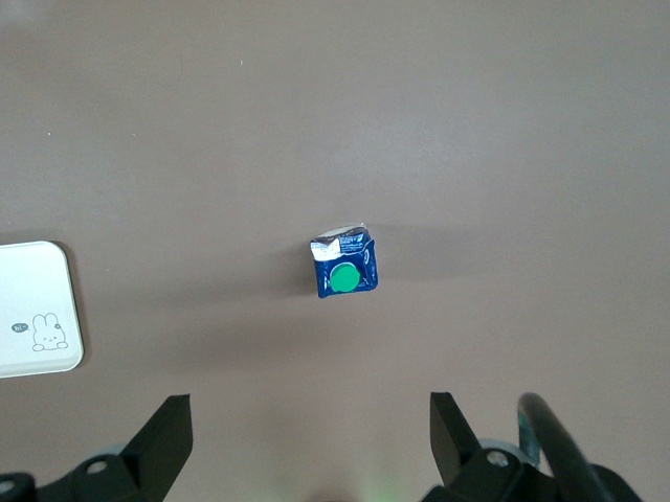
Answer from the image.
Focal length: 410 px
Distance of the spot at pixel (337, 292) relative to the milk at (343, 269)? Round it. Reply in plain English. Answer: Straight line: 3 centimetres.
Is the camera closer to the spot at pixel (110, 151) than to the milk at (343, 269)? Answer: No
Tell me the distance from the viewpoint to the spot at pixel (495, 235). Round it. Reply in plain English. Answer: Its depth is about 65 centimetres.
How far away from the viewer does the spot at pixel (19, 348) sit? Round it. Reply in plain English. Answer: The camera is 68 centimetres from the spot at pixel (19, 348).
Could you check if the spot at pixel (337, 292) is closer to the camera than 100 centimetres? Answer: Yes
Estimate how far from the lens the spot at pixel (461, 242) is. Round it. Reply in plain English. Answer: The spot at pixel (461, 242) sits about 65 centimetres away.
